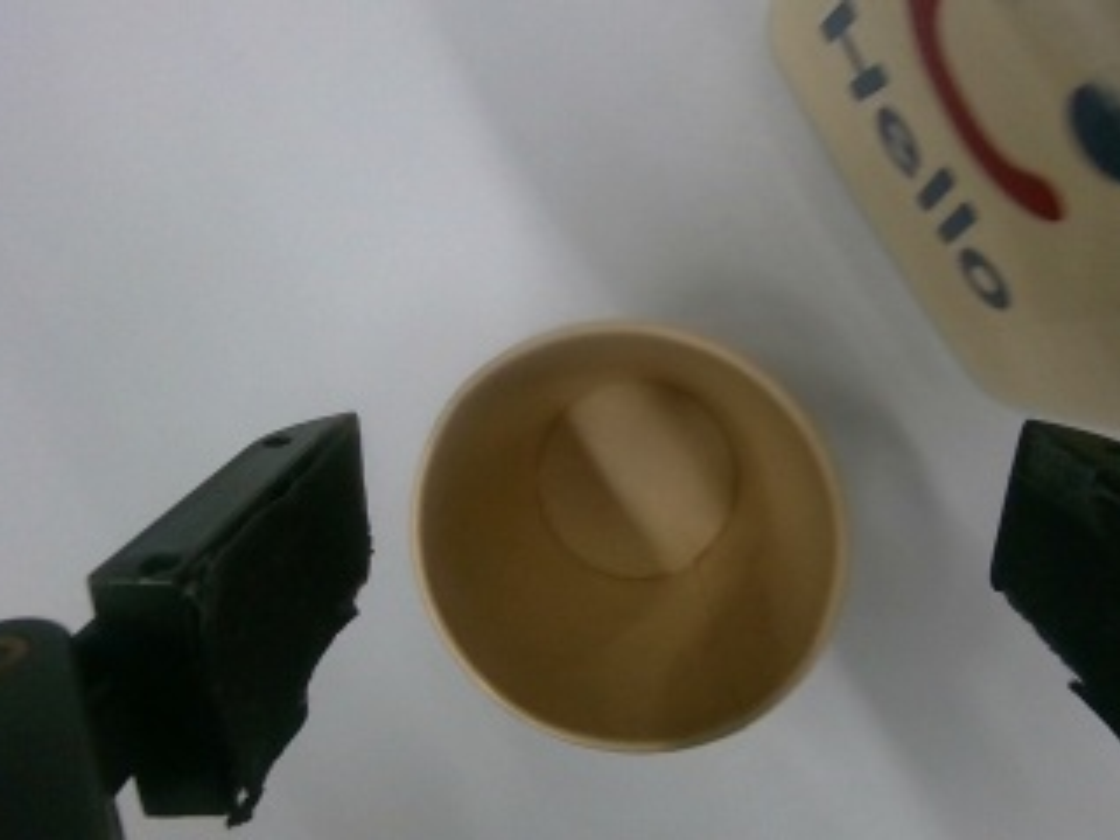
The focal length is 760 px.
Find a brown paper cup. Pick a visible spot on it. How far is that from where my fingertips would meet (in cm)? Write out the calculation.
Where the fingertips would meet: pixel (664, 463), depth ≈ 11.2 cm
Brown paper cup: pixel (635, 537), depth ≈ 20.8 cm
Ahead = object depth - fingertip depth = 20.8 - 11.2 = 9.6 cm
Right of the fingertips ≈ 0.0 cm
Down from the fingertips ≈ 2.6 cm
Straight-line distance = √(ahead² + right² + down²) = √(9.6² + 0.0² + 2.6²) = 9.9 cm
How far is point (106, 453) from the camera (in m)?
0.218
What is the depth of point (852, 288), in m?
0.203
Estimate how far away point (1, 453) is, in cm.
22.0
